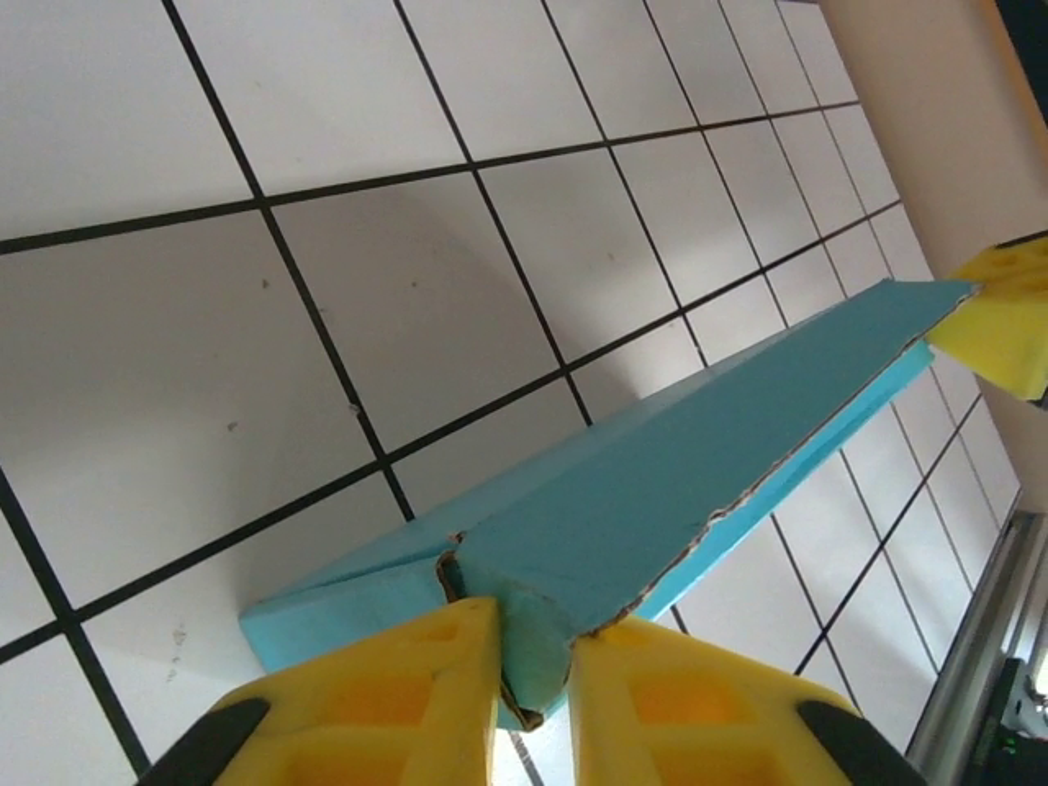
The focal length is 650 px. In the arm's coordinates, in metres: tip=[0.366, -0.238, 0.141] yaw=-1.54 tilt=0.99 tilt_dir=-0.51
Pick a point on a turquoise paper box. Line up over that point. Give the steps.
Turquoise paper box: at (595, 533)
Where the gripper would land: (305, 627)
Offset right in the picture ~ 0.005 m
Offset up in the picture ~ 0.014 m
Picture right, in the arm's axes = (cos(yaw), sin(yaw)) = (cos(-1.54), sin(-1.54)) = (0.031, -1.000)
Picture up, in the arm's axes = (-sin(yaw), cos(yaw)) = (1.000, 0.031)
Move = offset right * picture right + offset up * picture up = 0.005 * (0.031, -1.000) + 0.014 * (1.000, 0.031) = (0.014, -0.005) m
New position = tip + move = (0.366, -0.238) + (0.014, -0.005) = (0.380, -0.243) m
Length of the move = sqrt(0.014**2 + (-0.005)**2) = 0.015 m
Lined up already (within 0.02 m)? 0.015 < 0.02, so yes
